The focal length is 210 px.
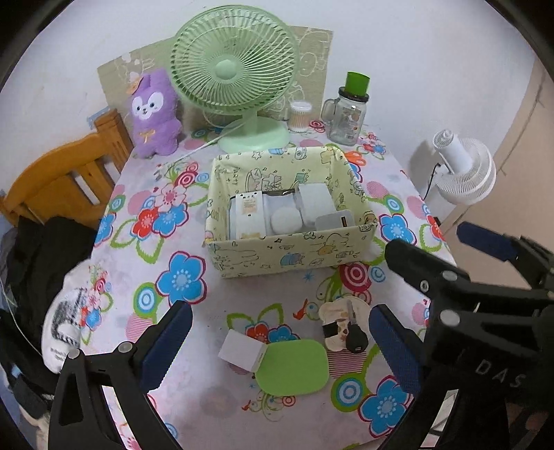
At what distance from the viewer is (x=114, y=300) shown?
0.265 metres

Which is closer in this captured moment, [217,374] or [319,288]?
[217,374]

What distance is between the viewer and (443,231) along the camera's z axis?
1.170 metres

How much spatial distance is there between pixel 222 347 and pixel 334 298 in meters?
0.168

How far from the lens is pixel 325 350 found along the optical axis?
0.806ft

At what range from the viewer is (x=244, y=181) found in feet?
1.089

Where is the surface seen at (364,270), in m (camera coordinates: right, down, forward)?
(0.133, 0.045, 0.313)

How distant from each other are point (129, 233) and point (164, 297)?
16.0 cm

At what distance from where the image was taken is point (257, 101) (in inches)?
12.30

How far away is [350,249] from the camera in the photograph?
264mm

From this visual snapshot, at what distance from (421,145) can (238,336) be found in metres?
0.926

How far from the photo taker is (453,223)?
3.523 ft

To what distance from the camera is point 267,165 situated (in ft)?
1.025

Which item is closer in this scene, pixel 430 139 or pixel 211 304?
pixel 211 304

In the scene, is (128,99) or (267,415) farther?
(128,99)

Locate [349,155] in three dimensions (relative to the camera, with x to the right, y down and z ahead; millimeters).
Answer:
(169, -208, 464)

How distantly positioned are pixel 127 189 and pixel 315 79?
549 mm

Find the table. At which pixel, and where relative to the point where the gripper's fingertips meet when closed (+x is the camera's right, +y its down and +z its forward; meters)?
(215, 408), offset (-0.082, 0.181, 0.072)
